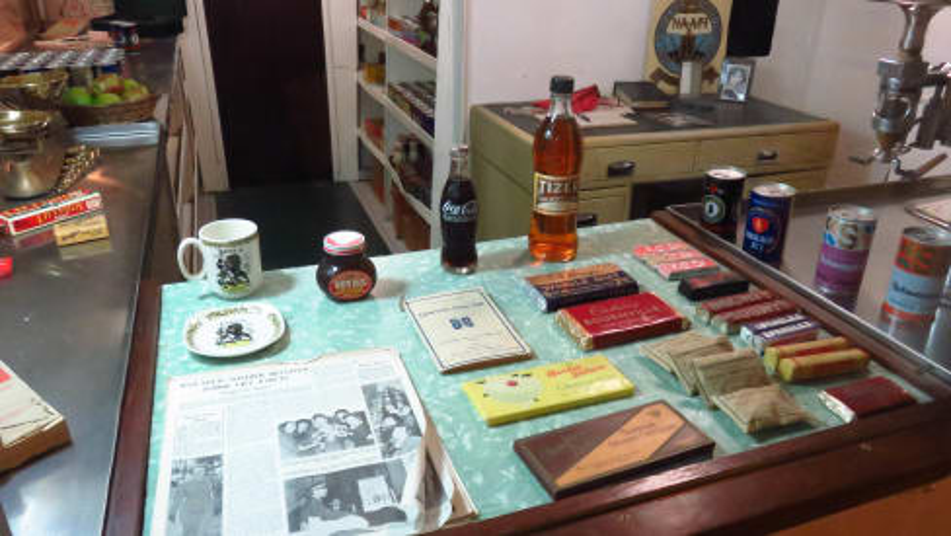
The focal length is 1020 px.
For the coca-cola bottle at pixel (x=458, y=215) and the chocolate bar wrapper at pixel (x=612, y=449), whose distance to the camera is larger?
The coca-cola bottle
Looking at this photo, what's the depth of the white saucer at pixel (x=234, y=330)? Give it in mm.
1346 mm
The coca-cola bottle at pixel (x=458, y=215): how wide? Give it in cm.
5.8 cm
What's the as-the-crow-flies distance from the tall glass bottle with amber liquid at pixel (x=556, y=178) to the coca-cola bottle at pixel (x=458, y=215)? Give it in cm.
15.3 cm
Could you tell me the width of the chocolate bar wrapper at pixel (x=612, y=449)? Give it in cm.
7.1 cm
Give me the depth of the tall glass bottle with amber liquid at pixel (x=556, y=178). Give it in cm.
149.0 cm
